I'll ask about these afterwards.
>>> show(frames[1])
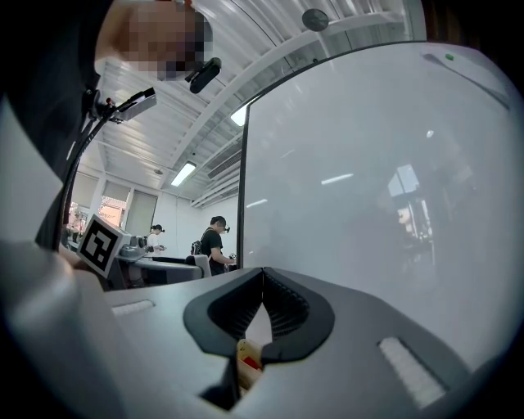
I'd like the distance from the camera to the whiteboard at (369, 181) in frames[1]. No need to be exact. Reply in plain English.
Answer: Somewhere near 6 inches.
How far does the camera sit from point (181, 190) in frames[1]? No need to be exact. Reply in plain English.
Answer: About 140 inches.
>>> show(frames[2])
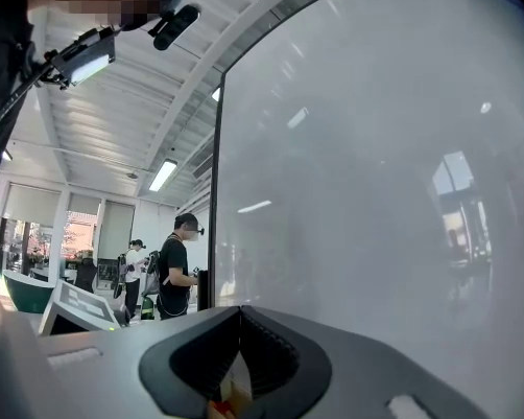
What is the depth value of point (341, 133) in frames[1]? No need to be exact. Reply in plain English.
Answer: Somewhere near 7 inches.
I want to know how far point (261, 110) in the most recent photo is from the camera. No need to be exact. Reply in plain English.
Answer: That's 10 inches.
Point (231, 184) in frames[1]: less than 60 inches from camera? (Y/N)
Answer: N.
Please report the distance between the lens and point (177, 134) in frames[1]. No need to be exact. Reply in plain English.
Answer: Close to 66 inches.
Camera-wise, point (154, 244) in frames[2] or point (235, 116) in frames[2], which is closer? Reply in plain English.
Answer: Closer: point (235, 116) in frames[2]
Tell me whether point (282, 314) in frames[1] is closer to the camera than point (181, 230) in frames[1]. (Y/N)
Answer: Y.
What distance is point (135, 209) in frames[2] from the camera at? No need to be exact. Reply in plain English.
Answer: About 129 inches from the camera.
